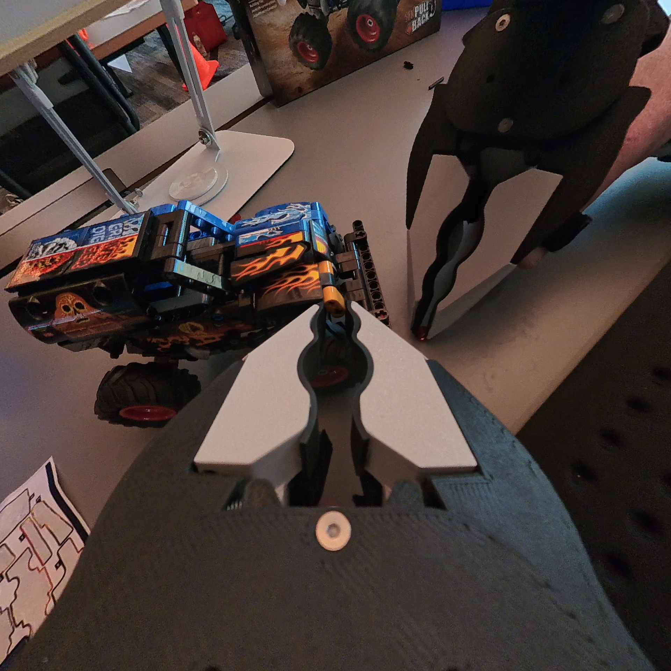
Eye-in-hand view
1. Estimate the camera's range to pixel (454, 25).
406mm
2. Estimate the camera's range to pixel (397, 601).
42mm
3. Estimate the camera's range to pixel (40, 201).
432mm
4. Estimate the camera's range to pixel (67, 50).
896mm
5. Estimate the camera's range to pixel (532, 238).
134mm
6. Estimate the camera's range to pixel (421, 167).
161mm
